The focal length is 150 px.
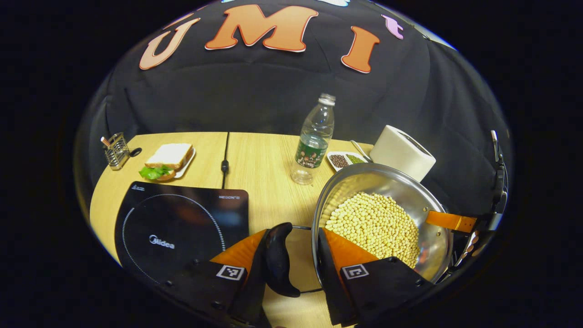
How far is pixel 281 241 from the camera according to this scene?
0.119 m

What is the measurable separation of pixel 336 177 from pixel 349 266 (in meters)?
0.135

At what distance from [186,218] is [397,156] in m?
0.539

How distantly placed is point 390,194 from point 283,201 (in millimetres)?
227

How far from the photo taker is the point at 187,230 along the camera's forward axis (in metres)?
0.159

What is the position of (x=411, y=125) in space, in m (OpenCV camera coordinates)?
(0.803, -0.304, 0.701)

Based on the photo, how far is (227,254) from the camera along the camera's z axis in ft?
0.275

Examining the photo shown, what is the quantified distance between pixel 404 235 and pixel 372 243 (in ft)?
0.269

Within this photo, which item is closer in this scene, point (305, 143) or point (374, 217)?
point (374, 217)

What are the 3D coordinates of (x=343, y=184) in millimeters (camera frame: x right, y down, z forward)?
(77, 33, 206)

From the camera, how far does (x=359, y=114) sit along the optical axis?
0.590 metres

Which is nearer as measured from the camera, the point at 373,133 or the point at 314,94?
the point at 314,94

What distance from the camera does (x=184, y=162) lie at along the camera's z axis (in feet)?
0.976

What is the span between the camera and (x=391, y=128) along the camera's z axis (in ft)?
1.277

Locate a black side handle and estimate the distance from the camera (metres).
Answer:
[277,259], 0.095 metres

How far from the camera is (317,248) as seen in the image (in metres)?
0.106

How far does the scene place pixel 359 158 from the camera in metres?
0.462

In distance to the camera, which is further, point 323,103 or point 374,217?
point 323,103
